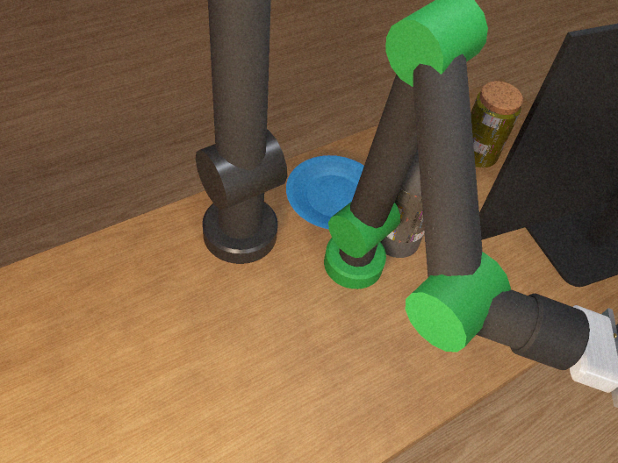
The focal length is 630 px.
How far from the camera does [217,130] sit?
0.796 metres

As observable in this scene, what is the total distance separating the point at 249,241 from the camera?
94.4 centimetres

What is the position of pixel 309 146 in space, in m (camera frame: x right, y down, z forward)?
(0.002, -0.290, 2.170)

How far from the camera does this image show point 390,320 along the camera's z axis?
92.5cm

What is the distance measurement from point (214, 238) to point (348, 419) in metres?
0.322

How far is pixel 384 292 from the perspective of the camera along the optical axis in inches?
37.55

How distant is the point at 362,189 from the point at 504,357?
0.330m

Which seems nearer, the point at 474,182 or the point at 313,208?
the point at 474,182

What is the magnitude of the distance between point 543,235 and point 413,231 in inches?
9.87

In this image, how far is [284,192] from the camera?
3.461 feet

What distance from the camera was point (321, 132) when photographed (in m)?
2.218

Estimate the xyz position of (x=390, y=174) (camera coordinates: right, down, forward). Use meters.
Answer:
(0.098, -0.069, 0.762)

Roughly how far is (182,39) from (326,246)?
1761 mm

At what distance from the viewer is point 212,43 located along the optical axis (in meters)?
0.699

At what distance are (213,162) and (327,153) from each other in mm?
346

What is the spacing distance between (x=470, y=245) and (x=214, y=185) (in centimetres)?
38.5

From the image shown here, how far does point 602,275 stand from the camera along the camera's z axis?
3.282ft

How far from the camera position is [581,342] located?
588mm

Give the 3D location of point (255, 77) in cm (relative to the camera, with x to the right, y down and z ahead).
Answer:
(-6.0, -17.5, 72.2)
